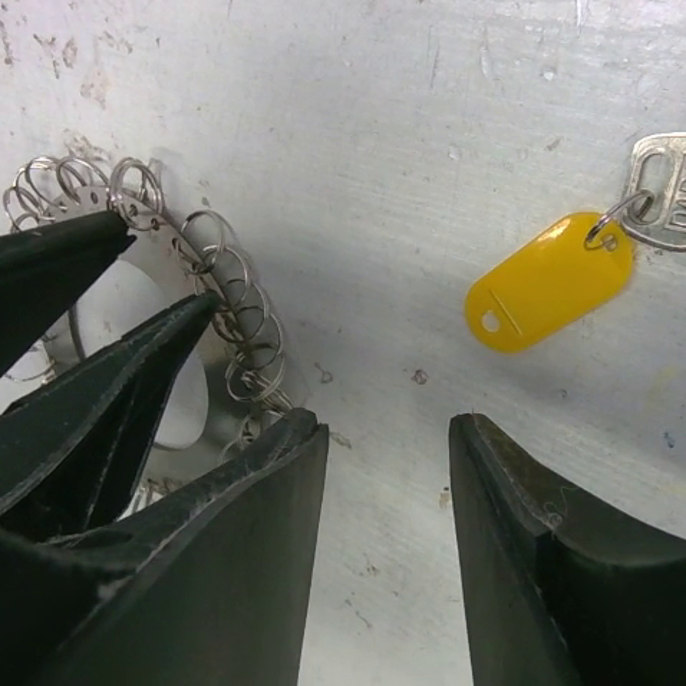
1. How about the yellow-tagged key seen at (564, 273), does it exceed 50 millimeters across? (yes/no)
No
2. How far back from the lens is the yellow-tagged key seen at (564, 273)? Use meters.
0.153 meters
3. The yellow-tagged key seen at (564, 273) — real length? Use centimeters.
4.8 centimeters
